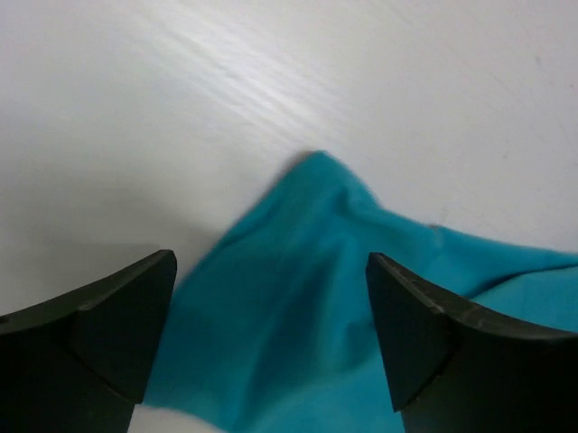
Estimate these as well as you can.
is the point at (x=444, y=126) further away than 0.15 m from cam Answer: yes
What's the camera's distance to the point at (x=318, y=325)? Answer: 0.184 m
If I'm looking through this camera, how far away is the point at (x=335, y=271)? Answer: 0.185 m
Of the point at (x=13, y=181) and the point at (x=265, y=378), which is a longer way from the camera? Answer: the point at (x=265, y=378)
